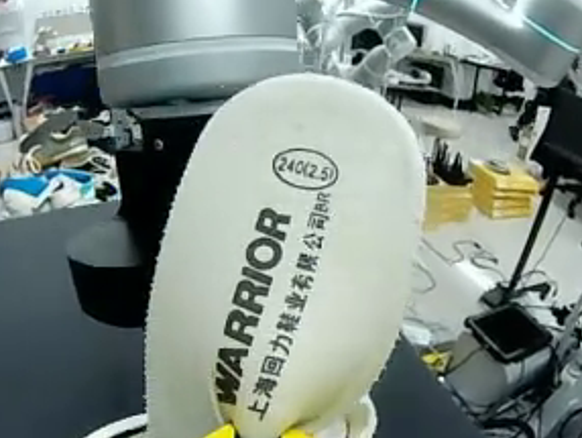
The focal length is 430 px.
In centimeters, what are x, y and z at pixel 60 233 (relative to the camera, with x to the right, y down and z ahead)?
(-39.0, 1.5, 65.7)

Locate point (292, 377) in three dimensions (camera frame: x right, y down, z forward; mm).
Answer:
(1, 42, 110)

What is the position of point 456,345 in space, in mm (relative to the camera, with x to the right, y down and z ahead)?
(511, 370, 1203)

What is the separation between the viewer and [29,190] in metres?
1.189

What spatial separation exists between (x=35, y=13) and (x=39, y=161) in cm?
368.7

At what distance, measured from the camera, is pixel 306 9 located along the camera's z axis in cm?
143.2

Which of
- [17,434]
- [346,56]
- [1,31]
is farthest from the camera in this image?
[1,31]

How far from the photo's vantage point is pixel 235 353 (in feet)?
0.366

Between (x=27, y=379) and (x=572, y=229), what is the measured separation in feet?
11.048

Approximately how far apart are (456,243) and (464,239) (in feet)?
0.328

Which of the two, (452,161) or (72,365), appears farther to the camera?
(452,161)

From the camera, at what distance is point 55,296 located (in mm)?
515

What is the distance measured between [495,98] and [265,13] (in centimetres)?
639.8

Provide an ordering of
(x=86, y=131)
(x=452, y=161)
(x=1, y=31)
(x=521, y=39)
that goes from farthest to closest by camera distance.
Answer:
(x=1, y=31) > (x=452, y=161) > (x=86, y=131) > (x=521, y=39)

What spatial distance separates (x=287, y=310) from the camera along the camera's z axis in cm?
11.2

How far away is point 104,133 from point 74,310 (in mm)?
1055

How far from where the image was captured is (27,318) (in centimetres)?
47.0

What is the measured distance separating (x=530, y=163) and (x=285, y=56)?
4.132 meters

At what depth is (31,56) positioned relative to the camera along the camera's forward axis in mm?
3549

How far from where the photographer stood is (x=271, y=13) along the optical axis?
0.165 m

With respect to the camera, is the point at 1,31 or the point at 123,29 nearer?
the point at 123,29

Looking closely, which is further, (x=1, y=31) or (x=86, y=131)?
(x=1, y=31)

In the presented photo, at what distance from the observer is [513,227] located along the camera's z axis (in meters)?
2.613
